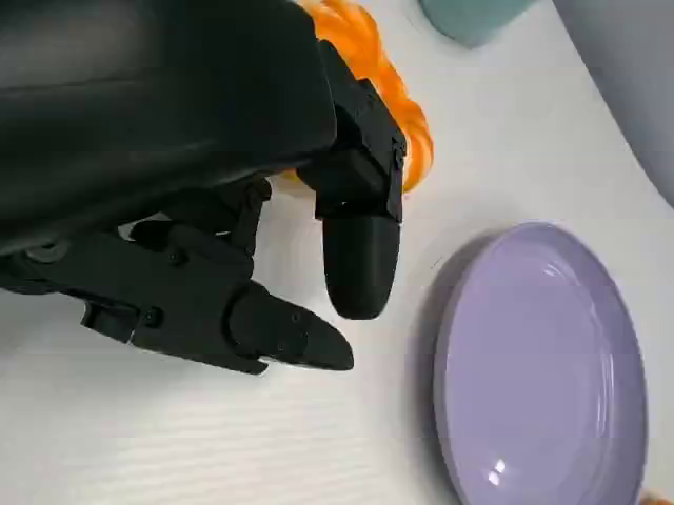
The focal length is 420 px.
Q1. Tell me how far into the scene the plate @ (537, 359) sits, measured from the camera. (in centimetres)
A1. 26.7 cm

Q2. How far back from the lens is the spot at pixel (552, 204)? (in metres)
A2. 0.312 m

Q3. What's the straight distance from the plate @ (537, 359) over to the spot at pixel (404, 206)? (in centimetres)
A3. 13.6 cm

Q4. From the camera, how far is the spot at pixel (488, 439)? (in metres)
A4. 0.232 m

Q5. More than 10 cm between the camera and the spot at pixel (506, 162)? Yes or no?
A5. yes

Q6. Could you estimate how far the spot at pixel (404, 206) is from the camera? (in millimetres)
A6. 235 mm

